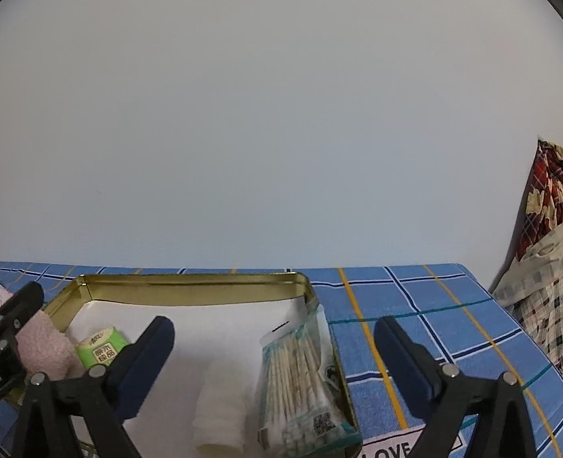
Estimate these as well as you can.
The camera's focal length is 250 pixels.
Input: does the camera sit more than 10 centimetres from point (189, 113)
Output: yes
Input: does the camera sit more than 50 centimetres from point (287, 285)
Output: no
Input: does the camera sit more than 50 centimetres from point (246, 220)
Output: no
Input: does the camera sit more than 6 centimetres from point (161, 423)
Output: yes
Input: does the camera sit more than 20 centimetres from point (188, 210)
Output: yes
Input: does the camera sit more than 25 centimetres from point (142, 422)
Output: no
